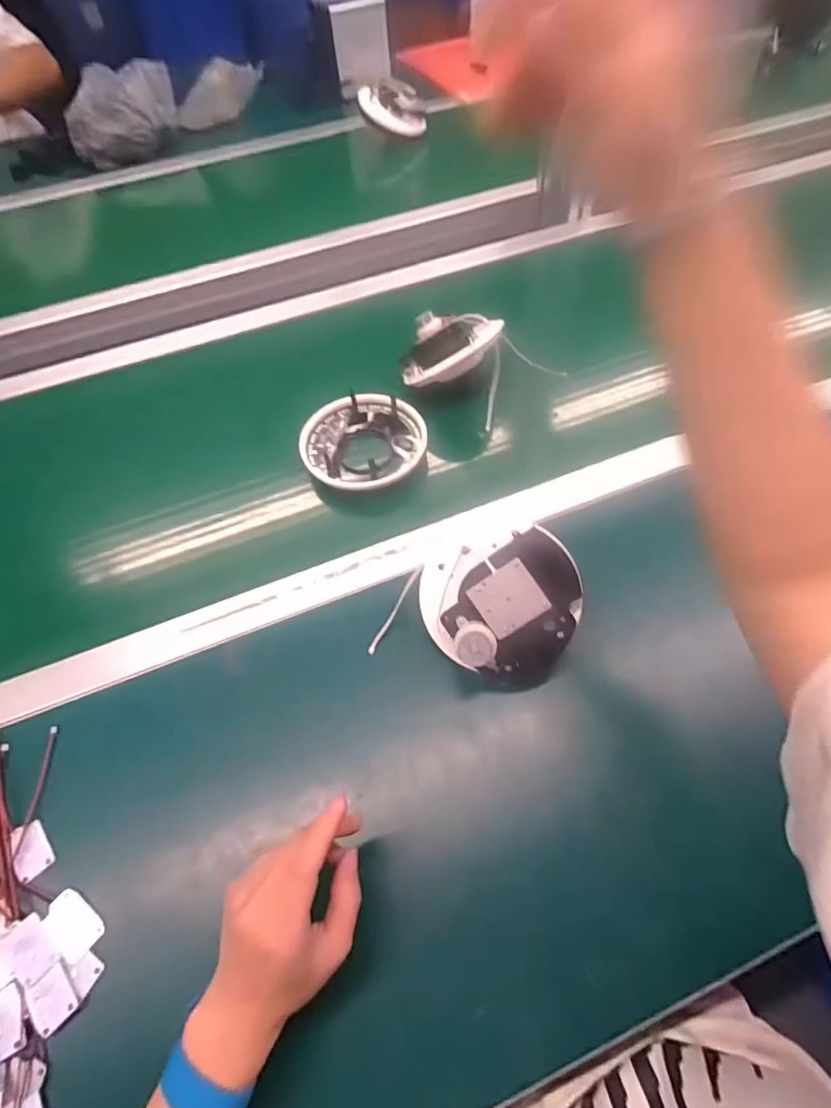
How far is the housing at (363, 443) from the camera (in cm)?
56.7
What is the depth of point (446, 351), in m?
0.562
